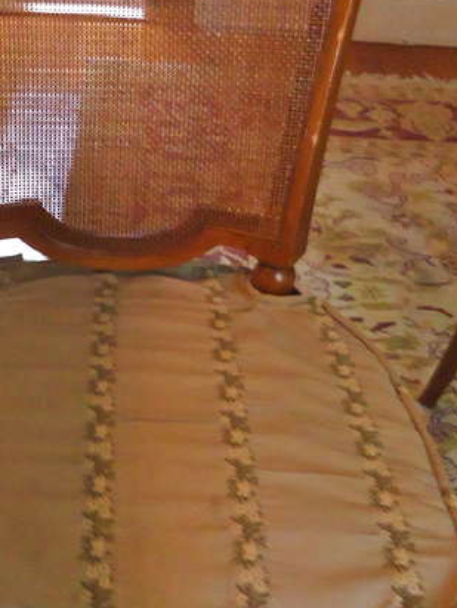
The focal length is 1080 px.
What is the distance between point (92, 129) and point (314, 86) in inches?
9.0

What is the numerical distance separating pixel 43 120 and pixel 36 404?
34 cm

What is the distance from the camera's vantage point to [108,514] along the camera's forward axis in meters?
0.82

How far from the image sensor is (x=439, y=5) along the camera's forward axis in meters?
3.26

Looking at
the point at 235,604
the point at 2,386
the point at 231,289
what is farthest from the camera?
the point at 231,289

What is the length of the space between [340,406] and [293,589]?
0.22m

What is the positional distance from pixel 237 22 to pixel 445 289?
1.12 metres

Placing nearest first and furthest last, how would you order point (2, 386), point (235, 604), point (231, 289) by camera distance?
point (235, 604) → point (2, 386) → point (231, 289)

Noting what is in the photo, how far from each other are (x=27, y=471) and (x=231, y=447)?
0.17 m

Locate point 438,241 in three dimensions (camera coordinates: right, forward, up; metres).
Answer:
(0.42, 2.26, 0.12)

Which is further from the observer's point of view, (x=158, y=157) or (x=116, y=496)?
(x=158, y=157)

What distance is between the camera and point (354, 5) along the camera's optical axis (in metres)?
1.08

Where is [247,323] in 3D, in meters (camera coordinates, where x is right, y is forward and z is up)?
(0.02, 1.06, -0.02)

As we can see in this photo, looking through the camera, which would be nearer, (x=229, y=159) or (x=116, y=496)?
(x=116, y=496)

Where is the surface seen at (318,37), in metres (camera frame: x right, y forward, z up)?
(0.09, 1.09, 0.26)

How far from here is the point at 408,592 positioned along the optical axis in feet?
2.59

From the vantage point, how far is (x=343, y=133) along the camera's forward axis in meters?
2.69

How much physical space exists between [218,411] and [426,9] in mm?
2591

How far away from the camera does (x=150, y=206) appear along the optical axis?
1154 millimetres

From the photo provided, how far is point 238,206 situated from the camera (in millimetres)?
1153

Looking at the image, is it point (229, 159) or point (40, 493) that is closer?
point (40, 493)

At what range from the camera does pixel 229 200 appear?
1.15 m

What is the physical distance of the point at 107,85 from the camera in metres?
1.11
